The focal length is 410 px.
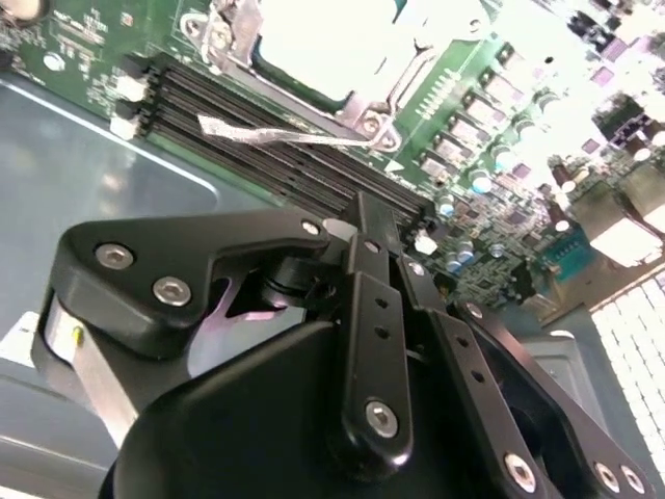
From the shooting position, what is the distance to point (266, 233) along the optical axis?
0.106m

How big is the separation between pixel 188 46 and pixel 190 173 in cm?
6.0

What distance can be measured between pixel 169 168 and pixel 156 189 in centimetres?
1.2

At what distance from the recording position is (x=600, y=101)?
0.537ft

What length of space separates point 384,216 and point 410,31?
69 mm

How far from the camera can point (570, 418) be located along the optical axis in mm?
92

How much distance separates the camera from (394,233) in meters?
0.149

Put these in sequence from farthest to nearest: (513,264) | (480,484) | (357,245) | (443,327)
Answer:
1. (513,264)
2. (357,245)
3. (443,327)
4. (480,484)

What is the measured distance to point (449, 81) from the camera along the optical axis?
0.166m

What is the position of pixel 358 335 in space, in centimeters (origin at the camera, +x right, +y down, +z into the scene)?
(0.6, 1.8, 8.2)

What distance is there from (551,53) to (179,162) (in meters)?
0.170

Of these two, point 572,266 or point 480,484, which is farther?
point 572,266

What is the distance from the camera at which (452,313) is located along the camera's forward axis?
12.2 cm

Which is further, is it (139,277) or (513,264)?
(513,264)

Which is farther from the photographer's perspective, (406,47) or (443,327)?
(406,47)

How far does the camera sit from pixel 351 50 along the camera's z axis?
157mm

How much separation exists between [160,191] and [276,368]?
0.512 feet

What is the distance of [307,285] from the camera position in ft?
0.379

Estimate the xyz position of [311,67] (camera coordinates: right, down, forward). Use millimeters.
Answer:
(-8, -71, 162)

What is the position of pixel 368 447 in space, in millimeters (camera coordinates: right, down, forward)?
(5, 30, 60)

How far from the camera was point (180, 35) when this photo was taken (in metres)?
0.168

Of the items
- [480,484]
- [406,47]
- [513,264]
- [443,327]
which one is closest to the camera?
[480,484]

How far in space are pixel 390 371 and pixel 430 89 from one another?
13.2 centimetres
